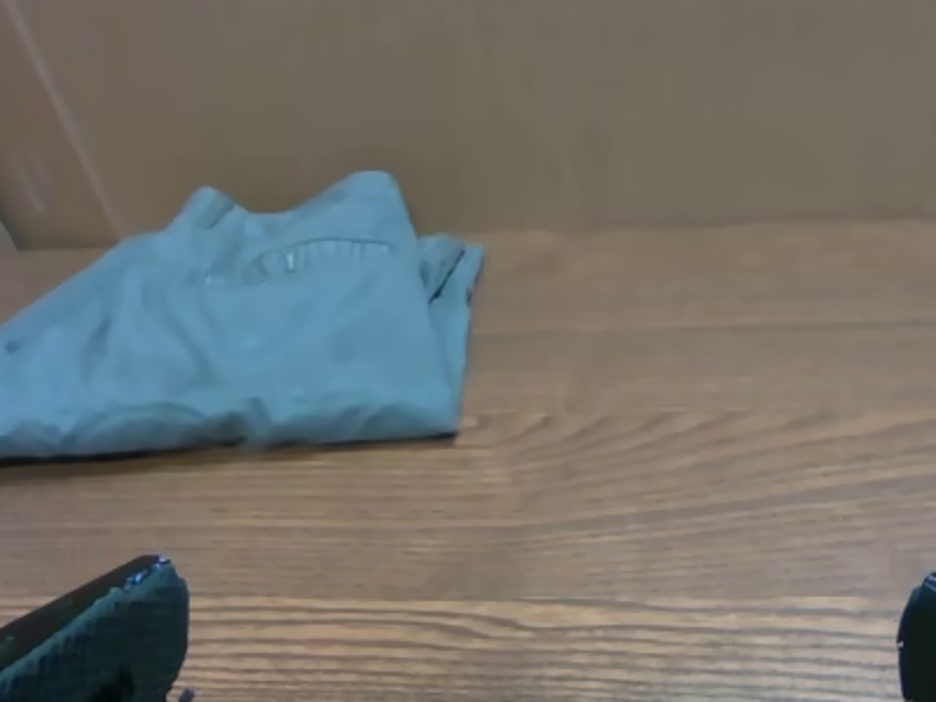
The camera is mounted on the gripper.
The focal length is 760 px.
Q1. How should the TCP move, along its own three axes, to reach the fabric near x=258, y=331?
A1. It's 0.167 meters to the left, 0.118 meters down and 0.322 meters forward in the gripper's frame.

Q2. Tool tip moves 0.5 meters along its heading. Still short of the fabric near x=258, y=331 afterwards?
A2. No.

